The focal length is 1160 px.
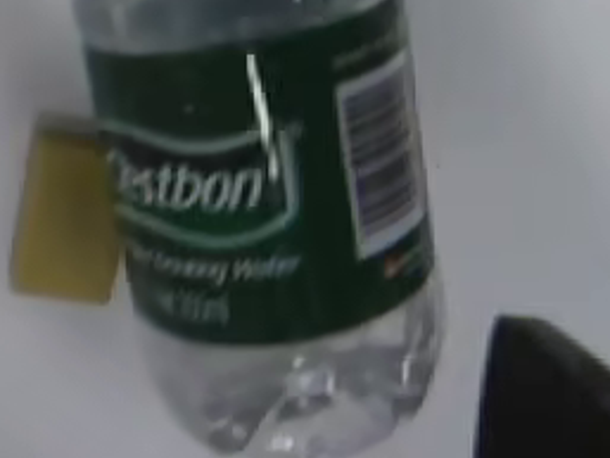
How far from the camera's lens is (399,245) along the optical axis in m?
0.200

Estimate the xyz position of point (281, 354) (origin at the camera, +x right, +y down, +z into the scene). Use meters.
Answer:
(-0.004, 0.021, 0.200)

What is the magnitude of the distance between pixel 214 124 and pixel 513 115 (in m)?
0.104

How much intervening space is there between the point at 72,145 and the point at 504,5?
98 millimetres

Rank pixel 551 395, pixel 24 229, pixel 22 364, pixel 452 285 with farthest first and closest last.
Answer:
pixel 452 285 → pixel 22 364 → pixel 24 229 → pixel 551 395

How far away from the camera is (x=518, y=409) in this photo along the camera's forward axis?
0.376 ft

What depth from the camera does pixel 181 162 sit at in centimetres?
18.8

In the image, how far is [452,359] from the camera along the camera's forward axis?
0.289m

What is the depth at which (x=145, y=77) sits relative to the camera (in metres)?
0.185

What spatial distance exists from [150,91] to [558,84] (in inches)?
4.54

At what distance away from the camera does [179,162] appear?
0.616ft

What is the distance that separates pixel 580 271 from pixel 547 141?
0.034m

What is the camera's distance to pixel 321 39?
18.1 cm

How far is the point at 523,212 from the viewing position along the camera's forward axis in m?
0.278

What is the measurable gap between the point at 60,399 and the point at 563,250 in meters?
0.120

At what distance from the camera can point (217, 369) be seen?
0.668ft

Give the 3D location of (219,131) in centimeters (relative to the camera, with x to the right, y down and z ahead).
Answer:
(-1.3, -1.5, 18.3)

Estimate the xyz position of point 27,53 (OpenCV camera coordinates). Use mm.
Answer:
(-56, -36, 232)

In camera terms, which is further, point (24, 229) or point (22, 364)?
point (22, 364)

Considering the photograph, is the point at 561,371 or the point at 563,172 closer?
the point at 561,371

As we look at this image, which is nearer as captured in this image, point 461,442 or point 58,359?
point 58,359

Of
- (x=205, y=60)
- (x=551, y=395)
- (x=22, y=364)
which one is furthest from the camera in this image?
(x=22, y=364)

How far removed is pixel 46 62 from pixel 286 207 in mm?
74
